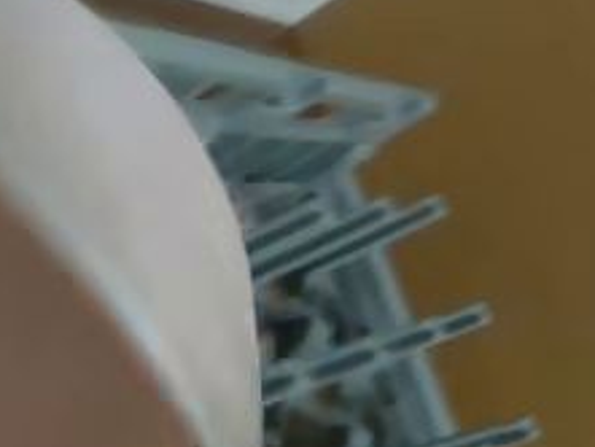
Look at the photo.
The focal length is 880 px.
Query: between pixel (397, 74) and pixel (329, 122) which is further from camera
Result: pixel (397, 74)
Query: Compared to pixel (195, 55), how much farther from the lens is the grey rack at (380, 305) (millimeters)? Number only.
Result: 131
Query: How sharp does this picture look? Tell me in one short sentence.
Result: The whole picture is soft and blurry, with little fine detail.
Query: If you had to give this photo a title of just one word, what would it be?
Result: Rack
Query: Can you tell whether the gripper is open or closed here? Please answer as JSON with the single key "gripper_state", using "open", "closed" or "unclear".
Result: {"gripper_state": "unclear"}
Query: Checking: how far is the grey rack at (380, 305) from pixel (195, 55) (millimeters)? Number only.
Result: 182
